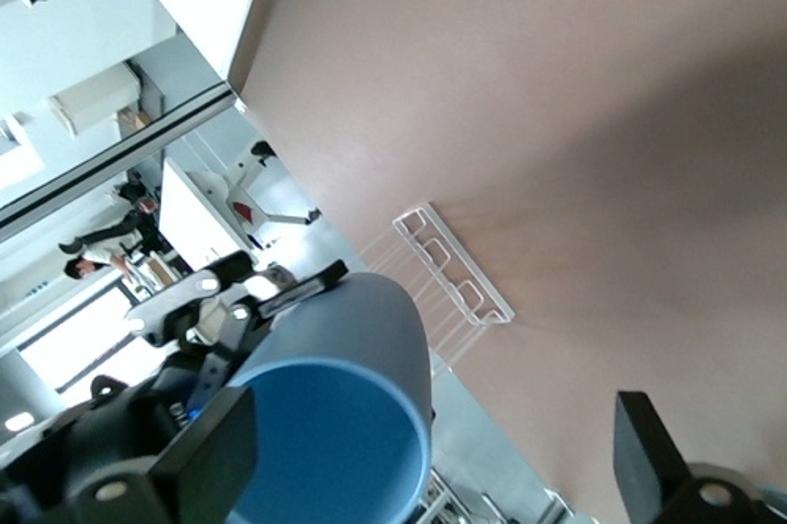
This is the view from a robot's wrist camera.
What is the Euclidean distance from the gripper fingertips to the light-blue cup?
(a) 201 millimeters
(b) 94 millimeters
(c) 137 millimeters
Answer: (c) 137 millimeters
